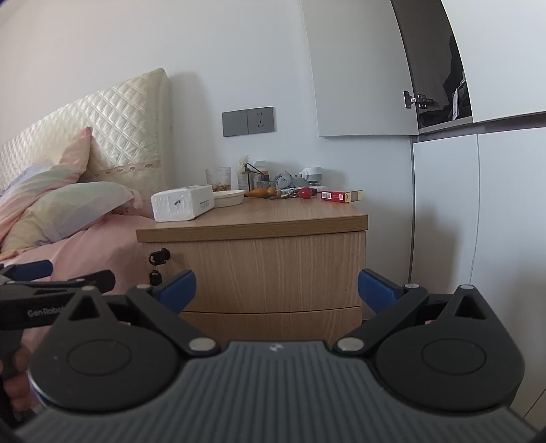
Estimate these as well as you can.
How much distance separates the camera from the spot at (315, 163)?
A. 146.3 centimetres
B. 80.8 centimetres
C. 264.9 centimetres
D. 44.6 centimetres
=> B.
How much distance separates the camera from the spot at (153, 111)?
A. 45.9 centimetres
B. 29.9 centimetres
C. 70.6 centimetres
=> C.
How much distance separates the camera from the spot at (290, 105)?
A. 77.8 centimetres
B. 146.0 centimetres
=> A.
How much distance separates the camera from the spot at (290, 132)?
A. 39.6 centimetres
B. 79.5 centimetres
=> B.
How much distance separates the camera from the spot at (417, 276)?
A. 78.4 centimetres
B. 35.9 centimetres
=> A.
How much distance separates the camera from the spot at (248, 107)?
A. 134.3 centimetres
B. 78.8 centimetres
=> B.
